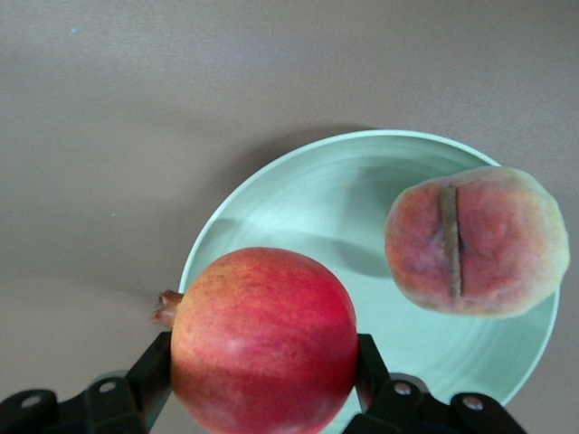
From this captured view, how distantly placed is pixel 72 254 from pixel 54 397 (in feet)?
0.43

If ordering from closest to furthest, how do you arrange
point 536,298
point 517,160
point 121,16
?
point 536,298 < point 121,16 < point 517,160

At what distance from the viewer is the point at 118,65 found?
0.18m

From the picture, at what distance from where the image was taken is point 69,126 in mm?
193

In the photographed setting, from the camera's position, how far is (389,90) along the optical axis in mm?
195

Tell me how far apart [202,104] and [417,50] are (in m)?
0.12

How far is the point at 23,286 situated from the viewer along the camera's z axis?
220mm

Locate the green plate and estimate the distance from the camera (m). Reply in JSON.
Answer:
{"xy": [298, 208], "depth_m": 0.205}

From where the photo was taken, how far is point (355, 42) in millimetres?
187

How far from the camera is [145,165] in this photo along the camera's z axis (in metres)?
0.20

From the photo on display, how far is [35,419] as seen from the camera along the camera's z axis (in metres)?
0.10

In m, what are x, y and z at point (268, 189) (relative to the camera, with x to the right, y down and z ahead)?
(-0.013, -0.016, 0.192)

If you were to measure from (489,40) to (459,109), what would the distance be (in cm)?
3.9

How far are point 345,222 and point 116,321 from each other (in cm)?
16.3

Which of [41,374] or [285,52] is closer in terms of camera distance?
[285,52]

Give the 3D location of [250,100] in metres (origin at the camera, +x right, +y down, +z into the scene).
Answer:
(-0.023, -0.065, 0.193)

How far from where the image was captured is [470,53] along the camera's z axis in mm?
192

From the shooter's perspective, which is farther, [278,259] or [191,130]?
[191,130]
